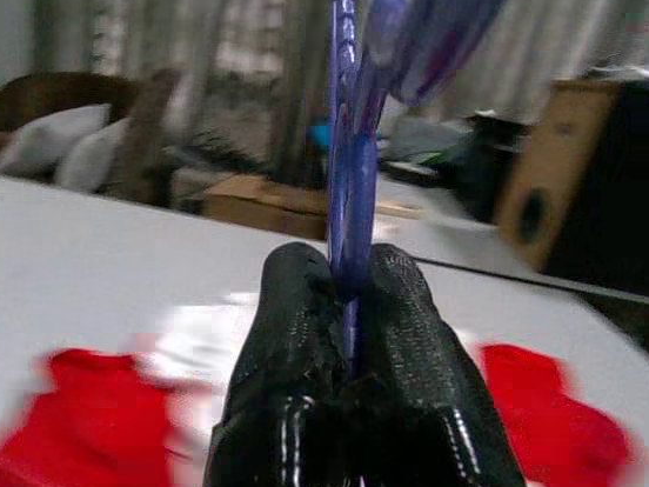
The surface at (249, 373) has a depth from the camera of 61 mm.
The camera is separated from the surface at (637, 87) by 801 mm.
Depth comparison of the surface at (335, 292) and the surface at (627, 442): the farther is the surface at (627, 442).
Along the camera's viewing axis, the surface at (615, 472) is 389 mm out.
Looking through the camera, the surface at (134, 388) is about 336 mm away.
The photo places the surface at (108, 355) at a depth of 390 mm.
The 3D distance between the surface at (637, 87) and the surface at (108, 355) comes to 880 mm.
